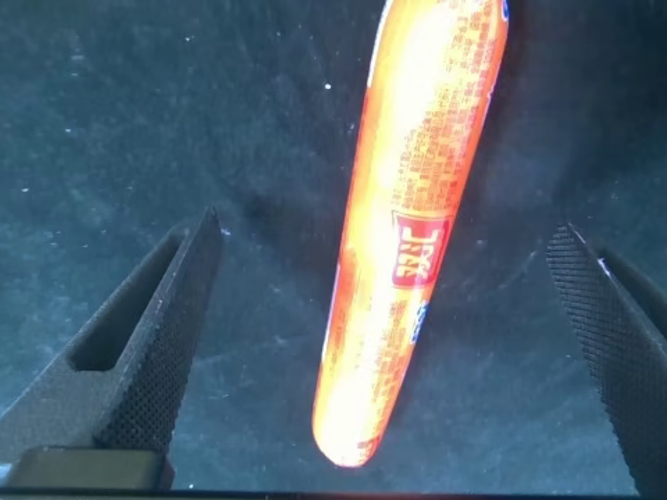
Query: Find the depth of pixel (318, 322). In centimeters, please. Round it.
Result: roughly 16 centimeters
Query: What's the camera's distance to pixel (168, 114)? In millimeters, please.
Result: roughly 122 millimeters
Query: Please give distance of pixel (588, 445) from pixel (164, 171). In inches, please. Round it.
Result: roughly 8 inches
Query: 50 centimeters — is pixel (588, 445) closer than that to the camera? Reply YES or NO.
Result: YES
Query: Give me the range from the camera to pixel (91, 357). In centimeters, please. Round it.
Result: roughly 8 centimeters
